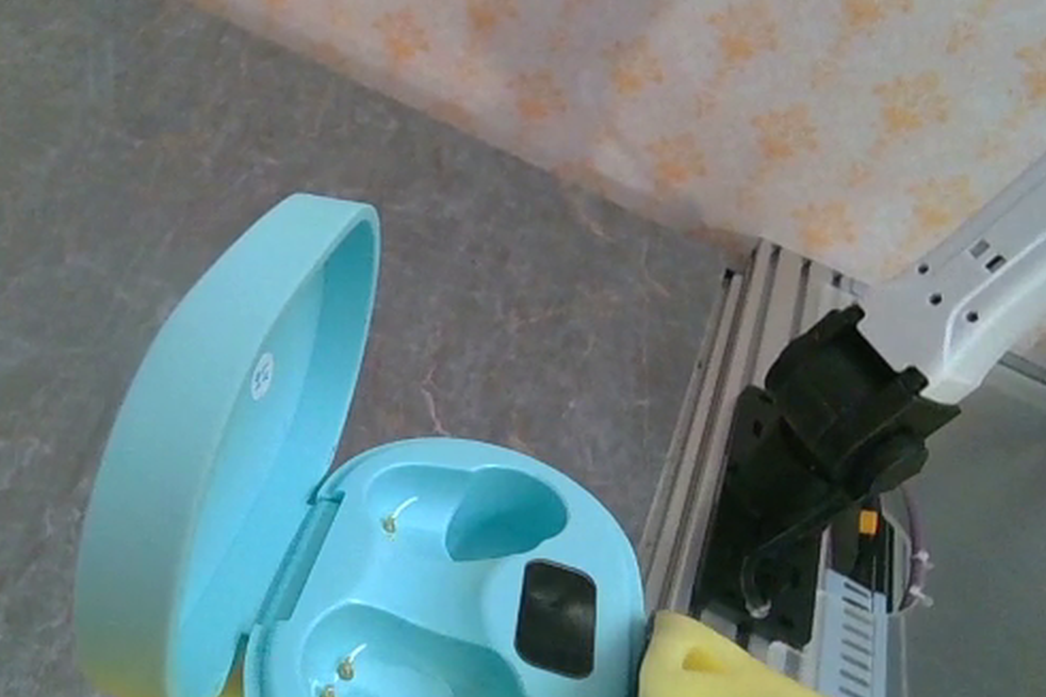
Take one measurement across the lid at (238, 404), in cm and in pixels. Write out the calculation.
True span ≈ 4.9 cm
Opposite edges: (104, 689), (336, 200)
Span in pixels = sqrt((336 - 104)^2 + (689 - 200)^2) = 541 px
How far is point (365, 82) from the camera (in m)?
0.848
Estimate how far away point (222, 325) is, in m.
0.066
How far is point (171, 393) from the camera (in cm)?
6.1
